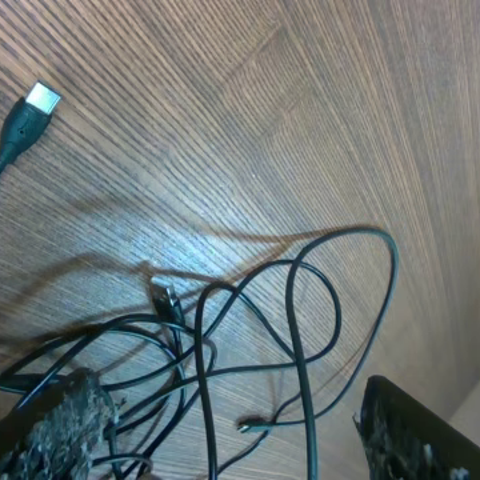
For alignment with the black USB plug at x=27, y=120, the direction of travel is left.
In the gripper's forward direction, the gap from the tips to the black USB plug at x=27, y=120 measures 7.3 cm.
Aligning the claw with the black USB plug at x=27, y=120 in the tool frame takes 6.8 cm left and 4.6 cm up.
